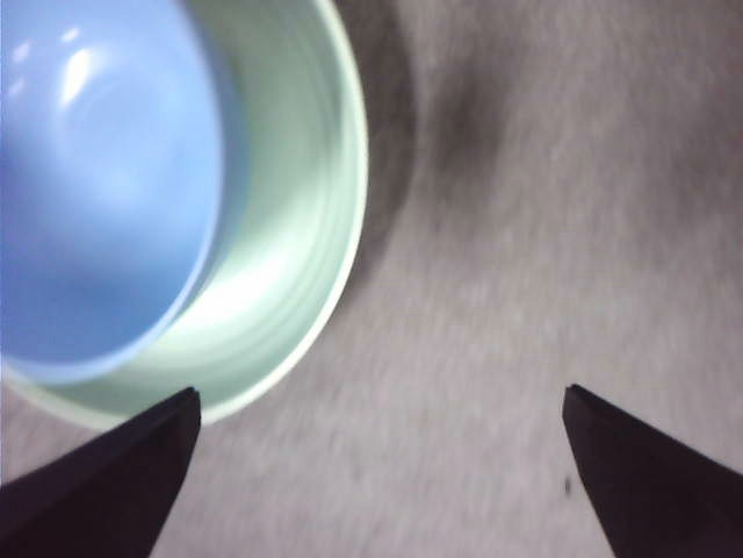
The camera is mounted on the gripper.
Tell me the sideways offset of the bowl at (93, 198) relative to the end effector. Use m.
left: 0.118 m
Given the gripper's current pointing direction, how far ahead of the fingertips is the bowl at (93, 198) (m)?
0.108 m
